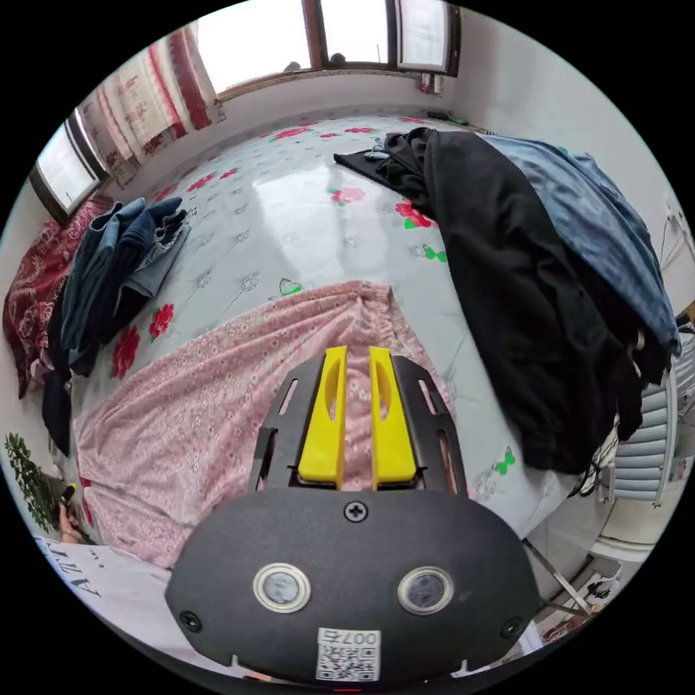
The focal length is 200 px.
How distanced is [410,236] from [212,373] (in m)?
0.392

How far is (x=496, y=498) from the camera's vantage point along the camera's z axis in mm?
180

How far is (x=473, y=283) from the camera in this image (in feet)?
0.831

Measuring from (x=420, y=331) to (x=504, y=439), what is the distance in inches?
7.27

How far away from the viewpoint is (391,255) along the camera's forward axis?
12.07 inches

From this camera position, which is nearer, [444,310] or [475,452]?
[475,452]

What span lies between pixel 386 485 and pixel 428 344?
222mm

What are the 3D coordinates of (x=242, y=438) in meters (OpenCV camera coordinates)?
(-0.134, 0.105, 0.223)

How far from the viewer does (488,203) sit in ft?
0.778

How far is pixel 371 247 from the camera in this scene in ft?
1.034

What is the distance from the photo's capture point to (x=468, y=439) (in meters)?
0.212

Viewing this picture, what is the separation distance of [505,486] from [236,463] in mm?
351

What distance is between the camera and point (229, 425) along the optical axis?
228mm

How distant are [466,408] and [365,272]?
9.42 inches

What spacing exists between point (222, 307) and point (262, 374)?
0.528ft

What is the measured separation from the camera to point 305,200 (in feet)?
1.258

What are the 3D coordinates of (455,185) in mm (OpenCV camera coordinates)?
(196, -310, 267)

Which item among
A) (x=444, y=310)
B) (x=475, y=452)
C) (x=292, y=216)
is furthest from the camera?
(x=292, y=216)

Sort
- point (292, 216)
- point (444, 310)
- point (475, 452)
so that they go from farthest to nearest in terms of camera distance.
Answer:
point (292, 216), point (444, 310), point (475, 452)

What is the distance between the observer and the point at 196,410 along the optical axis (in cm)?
24.3

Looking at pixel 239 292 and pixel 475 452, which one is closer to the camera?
pixel 475 452

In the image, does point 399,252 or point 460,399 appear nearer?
point 460,399

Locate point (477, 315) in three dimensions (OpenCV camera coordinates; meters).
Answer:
(0.176, -0.054, 0.245)
